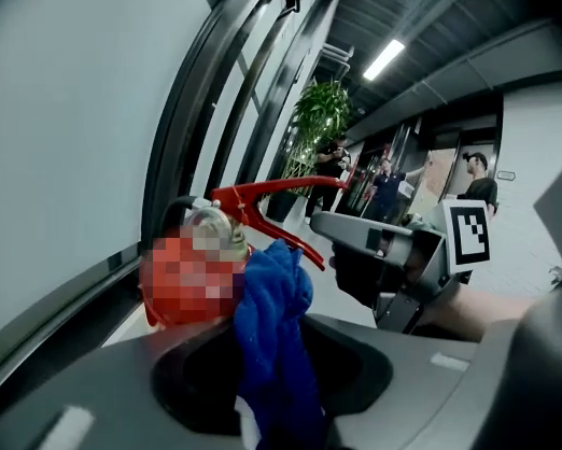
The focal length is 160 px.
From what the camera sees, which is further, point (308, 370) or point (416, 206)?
point (416, 206)

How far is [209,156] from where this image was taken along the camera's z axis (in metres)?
0.550

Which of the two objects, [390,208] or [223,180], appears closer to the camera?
[223,180]

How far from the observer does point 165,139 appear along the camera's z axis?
0.930 ft

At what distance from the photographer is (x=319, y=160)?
2490 mm

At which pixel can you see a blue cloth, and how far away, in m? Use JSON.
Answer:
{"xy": [275, 340], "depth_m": 0.078}

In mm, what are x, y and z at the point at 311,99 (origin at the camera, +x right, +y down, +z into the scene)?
(348, -1360, 1531)

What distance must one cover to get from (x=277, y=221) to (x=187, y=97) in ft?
6.145

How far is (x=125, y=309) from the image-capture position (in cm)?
30.0

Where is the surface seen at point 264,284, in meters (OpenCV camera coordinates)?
(-0.010, 0.036, 0.093)

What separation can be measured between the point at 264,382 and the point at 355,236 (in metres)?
0.146

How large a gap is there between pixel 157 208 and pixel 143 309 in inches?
13.39

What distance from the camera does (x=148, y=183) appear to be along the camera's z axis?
302 millimetres

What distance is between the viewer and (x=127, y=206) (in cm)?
26.5

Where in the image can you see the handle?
[270,190]

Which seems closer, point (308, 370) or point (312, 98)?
point (308, 370)

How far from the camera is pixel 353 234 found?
0.159 m

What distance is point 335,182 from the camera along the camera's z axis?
117mm

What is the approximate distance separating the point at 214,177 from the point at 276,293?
51.5cm
